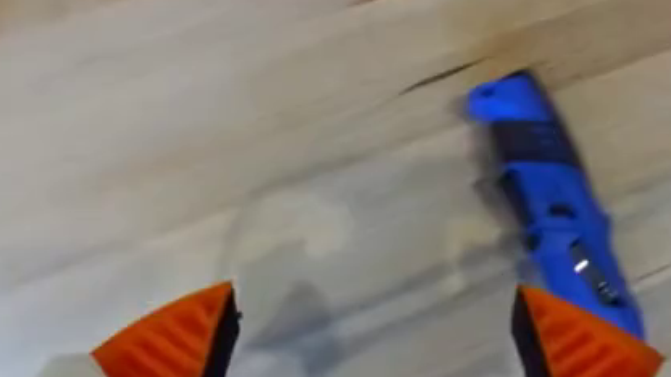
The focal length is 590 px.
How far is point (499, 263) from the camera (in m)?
0.390
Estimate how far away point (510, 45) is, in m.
0.388
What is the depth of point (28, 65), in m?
0.345
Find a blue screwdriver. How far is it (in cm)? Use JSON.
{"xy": [554, 219], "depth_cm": 35.6}
